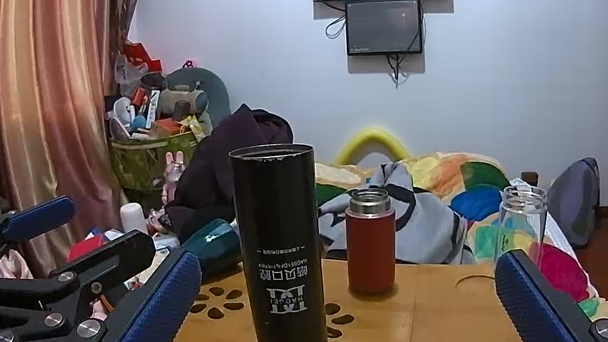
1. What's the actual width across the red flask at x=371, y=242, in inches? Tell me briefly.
Side to side, the width of the red flask at x=371, y=242 is about 2.3 in.
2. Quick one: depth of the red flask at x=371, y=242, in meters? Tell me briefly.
In camera coordinates, the red flask at x=371, y=242 has a depth of 0.401 m.
